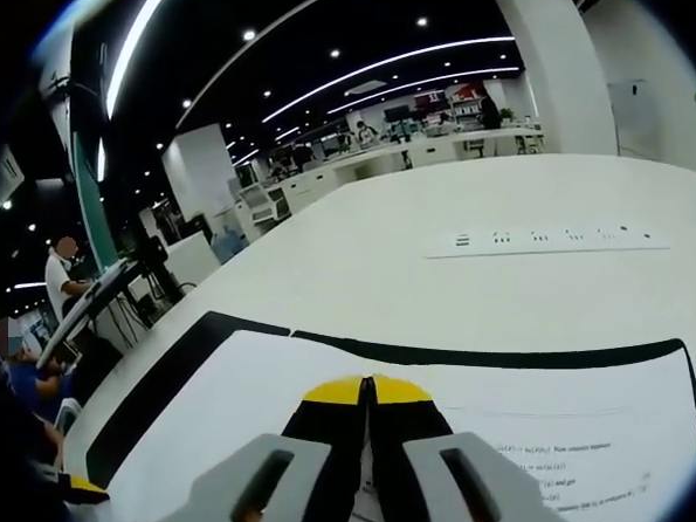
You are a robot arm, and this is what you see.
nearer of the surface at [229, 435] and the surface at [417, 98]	The surface at [229, 435]
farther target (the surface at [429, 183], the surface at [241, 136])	The surface at [241, 136]
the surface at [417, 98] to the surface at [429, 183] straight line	4.61 meters
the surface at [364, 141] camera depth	5.06 meters
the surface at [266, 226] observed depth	3.12 meters
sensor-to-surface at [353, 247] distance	0.32 meters
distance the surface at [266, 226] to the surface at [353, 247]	3.04 meters
